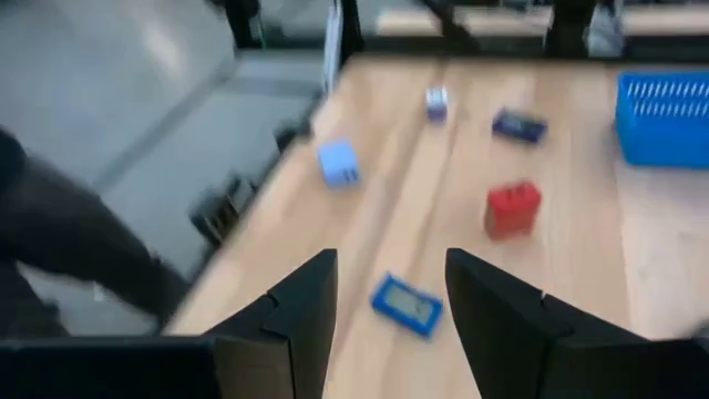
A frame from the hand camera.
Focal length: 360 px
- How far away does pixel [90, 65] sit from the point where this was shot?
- Roughly 260.8 centimeters.
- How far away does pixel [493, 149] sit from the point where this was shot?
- Roughly 46.2 centimeters.
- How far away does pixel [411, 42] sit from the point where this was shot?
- Roughly 64.8 centimeters.
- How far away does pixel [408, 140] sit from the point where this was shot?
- Roughly 50.0 centimeters.
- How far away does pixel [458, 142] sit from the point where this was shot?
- Roughly 48.0 centimeters.
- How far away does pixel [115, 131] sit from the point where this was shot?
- Roughly 195.5 centimeters.
